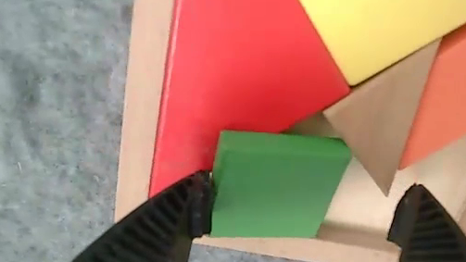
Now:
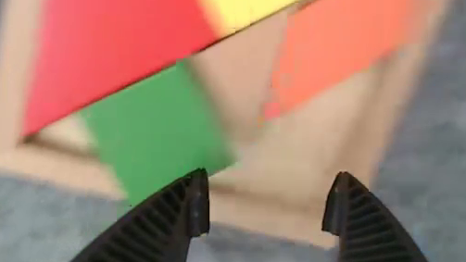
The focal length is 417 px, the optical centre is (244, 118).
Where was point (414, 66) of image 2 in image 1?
out of view
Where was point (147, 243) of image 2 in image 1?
on the gripper
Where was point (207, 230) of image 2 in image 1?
on the gripper
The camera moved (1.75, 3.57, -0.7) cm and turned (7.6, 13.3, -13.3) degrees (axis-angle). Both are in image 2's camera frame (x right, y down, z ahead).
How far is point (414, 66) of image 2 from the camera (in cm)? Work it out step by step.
Match in image 1: out of view, so can't triangulate
Estimated depth ≈ 13.5 cm
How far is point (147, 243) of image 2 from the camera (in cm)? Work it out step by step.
Match in image 1: it moves with the camera, so can't triangulate
Estimated depth ≈ 9.4 cm
